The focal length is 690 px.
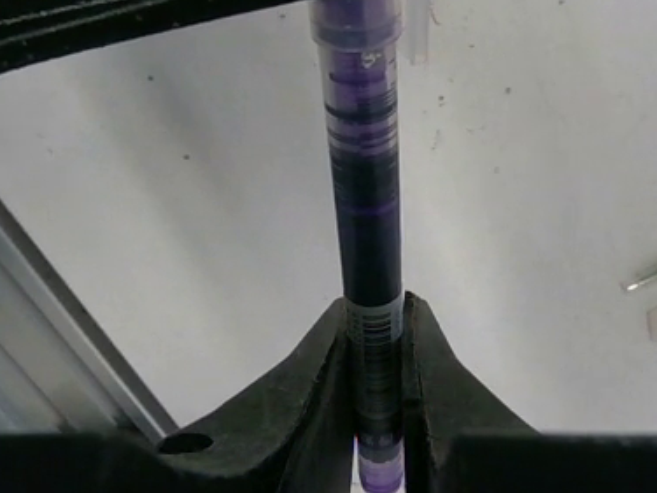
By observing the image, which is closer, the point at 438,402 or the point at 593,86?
the point at 438,402

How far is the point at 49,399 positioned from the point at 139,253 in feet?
0.339

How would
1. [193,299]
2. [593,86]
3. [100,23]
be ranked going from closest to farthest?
[100,23]
[593,86]
[193,299]

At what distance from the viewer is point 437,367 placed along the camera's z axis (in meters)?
0.103

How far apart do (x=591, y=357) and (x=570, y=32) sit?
19.1 cm

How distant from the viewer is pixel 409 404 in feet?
0.297

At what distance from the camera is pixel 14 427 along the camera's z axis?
0.393m

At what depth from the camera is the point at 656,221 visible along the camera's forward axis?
0.349 metres

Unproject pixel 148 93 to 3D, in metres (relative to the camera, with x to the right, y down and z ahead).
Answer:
(-0.078, -0.067, 0.310)

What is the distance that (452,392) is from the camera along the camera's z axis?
9.3 cm

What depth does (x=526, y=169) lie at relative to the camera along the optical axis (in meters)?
0.333

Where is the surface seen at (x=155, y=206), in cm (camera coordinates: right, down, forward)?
(-8.1, -1.9, 33.6)

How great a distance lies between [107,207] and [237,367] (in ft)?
0.363

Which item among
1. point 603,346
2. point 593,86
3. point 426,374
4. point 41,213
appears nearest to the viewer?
point 426,374

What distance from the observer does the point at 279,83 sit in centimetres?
30.9

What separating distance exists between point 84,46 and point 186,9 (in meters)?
0.011

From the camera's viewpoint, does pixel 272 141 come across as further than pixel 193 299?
No

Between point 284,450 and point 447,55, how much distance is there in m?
0.260

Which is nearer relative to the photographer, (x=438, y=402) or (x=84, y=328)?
(x=438, y=402)

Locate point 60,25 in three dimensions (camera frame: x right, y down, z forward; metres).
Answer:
(-0.027, -0.023, 0.073)

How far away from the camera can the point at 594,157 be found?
330 millimetres

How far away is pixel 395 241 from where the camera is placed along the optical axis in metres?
0.105

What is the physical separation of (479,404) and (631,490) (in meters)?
0.057
